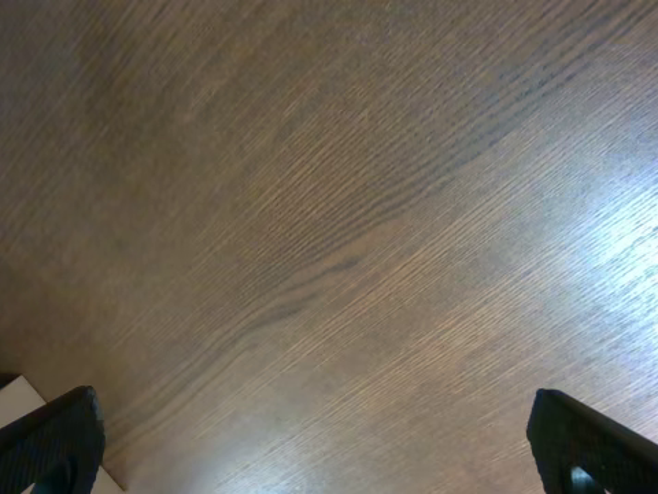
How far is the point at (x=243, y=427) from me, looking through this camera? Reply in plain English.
The point at (x=243, y=427) sits about 33.7 centimetres away.

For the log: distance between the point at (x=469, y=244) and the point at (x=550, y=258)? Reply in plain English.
That's roughly 5.0 centimetres.

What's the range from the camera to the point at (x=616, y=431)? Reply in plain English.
Somewhere near 7.3 centimetres.

